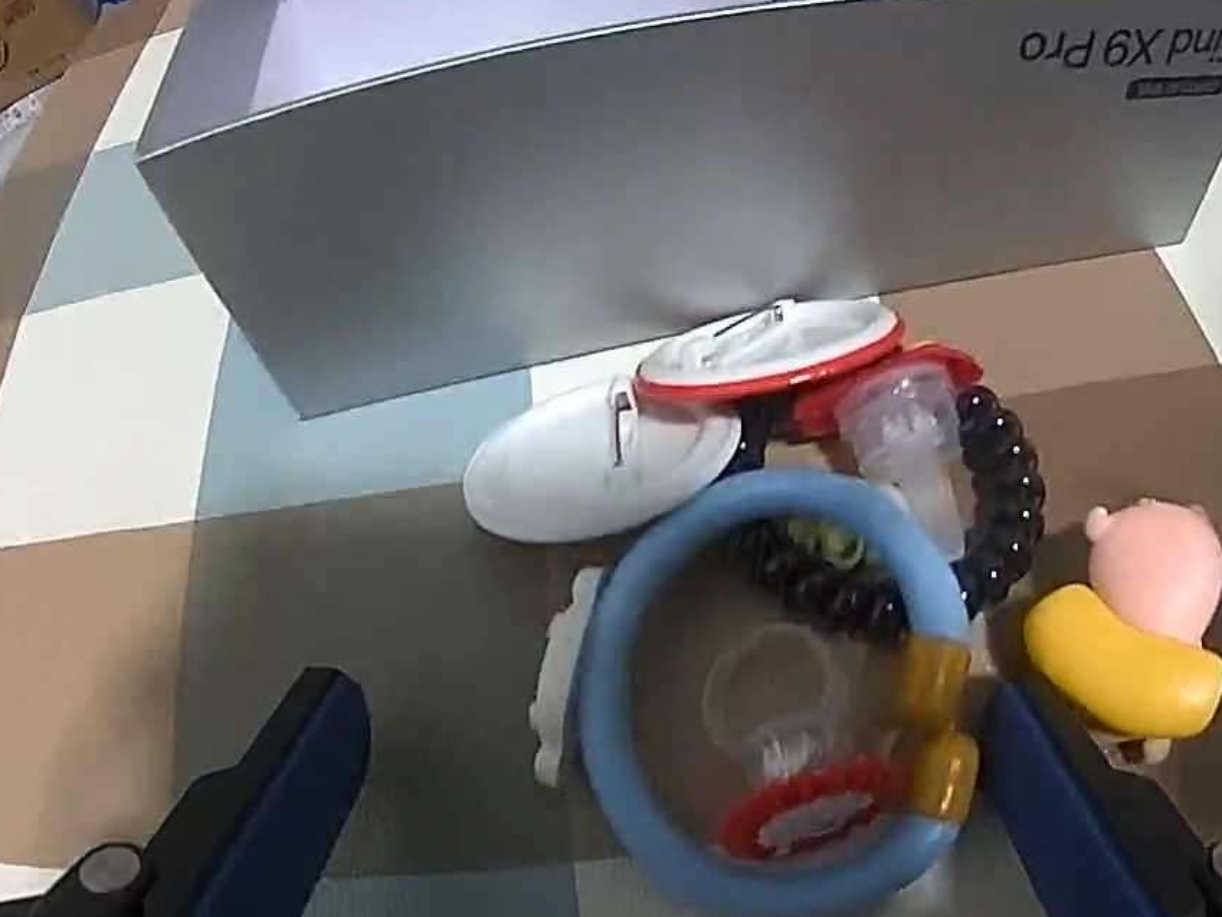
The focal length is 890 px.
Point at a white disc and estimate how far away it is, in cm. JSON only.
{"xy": [587, 470], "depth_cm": 13.0}
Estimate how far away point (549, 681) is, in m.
0.108
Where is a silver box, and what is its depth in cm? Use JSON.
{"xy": [674, 167], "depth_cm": 12.3}
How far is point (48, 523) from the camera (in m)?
0.141
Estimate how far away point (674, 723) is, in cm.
11.9
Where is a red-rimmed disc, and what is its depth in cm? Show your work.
Pixel: (767, 347)
Endpoints: (631, 384), (899, 317)
Apparent size = sqrt((899 - 631)^2 + (384 - 317)^2) = 276 px
Actual size ≈ 4.1 cm
Depth = focal length * actual size / apparent size = 890 * 4.1 / 276 = 13.2 cm
